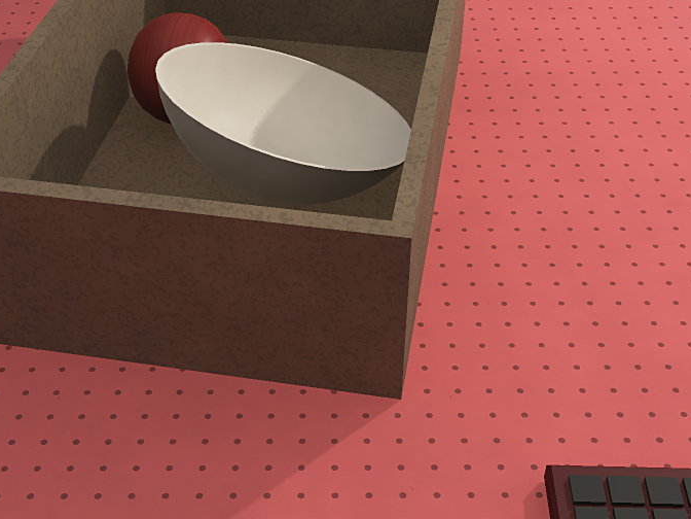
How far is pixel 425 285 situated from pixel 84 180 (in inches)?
10.07

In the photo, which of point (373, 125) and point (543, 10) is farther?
point (543, 10)

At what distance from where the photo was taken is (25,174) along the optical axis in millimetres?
639

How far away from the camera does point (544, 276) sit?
662 millimetres

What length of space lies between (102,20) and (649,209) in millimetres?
404

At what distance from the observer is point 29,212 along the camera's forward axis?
538 mm

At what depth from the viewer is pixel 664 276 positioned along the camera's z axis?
66.3 cm

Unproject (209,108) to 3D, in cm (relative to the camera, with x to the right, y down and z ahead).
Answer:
(-9.5, -10.5, 72.5)

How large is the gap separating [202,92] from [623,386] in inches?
13.55

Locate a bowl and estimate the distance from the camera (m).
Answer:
(279, 123), 0.752 m

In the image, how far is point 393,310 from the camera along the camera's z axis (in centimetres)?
54.0

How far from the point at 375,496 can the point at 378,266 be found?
0.120 m

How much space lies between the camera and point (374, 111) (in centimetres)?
74.1

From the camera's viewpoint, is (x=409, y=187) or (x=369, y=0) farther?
(x=369, y=0)

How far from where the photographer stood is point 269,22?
0.862m

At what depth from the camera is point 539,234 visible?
693 mm

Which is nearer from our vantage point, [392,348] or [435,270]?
[392,348]

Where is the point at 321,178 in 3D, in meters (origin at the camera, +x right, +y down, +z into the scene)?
(-0.014, -0.048, 0.622)
